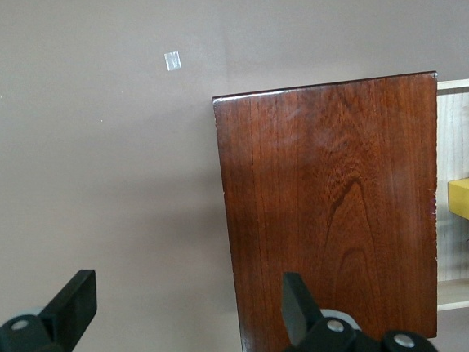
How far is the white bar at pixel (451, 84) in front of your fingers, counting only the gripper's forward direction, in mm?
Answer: 240
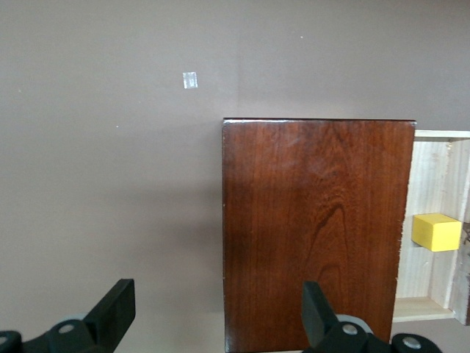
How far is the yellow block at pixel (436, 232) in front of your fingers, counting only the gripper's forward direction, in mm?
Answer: 292
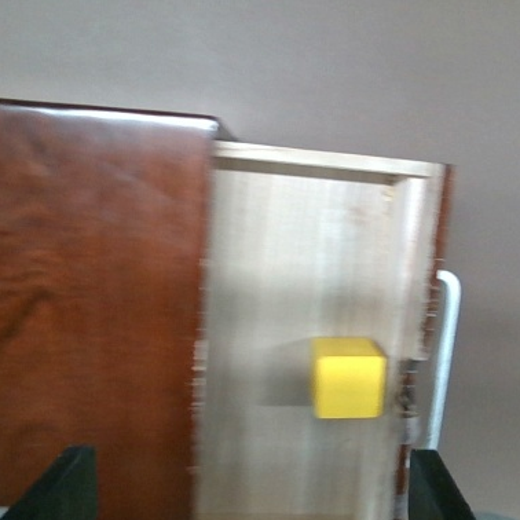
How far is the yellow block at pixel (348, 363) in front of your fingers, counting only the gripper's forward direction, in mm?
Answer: 232
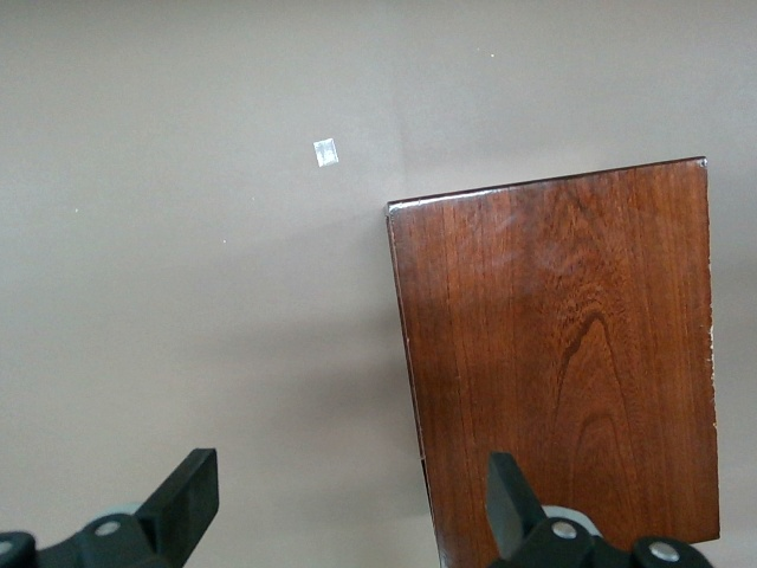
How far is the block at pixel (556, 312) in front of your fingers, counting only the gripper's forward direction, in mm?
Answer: 214
